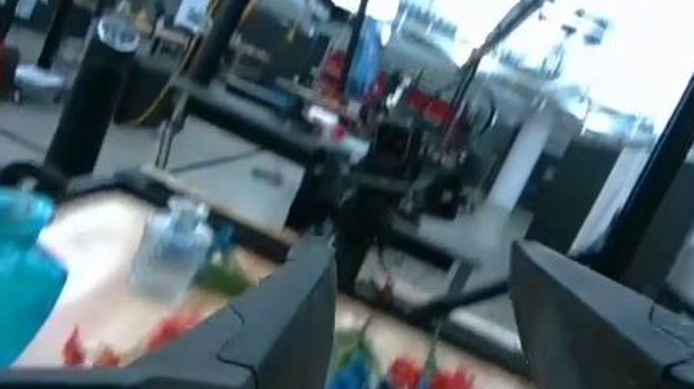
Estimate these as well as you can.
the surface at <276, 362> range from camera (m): 0.067
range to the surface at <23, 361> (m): 0.410
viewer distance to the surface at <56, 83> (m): 3.875
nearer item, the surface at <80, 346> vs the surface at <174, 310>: surface at <80, 346>
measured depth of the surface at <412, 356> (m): 0.704
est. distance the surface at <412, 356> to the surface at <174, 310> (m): 0.320
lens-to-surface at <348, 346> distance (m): 0.571
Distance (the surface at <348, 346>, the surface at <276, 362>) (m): 0.525
